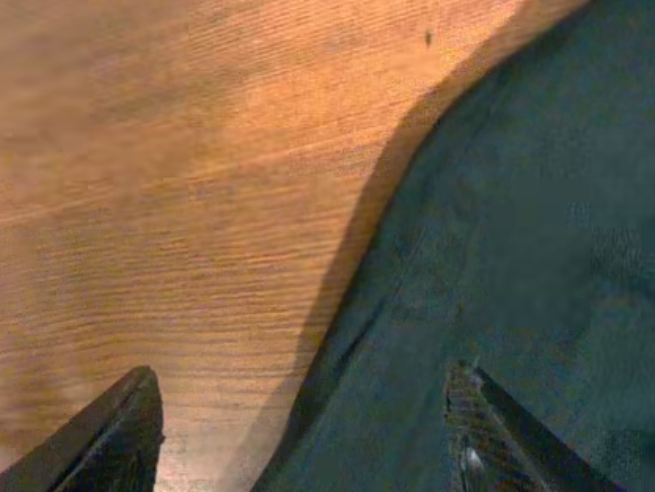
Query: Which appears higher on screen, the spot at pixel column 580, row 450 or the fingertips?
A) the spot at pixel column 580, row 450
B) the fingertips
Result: B
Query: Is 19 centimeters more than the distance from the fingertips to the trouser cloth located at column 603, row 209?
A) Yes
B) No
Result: A
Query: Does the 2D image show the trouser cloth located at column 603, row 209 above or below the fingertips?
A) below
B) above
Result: B
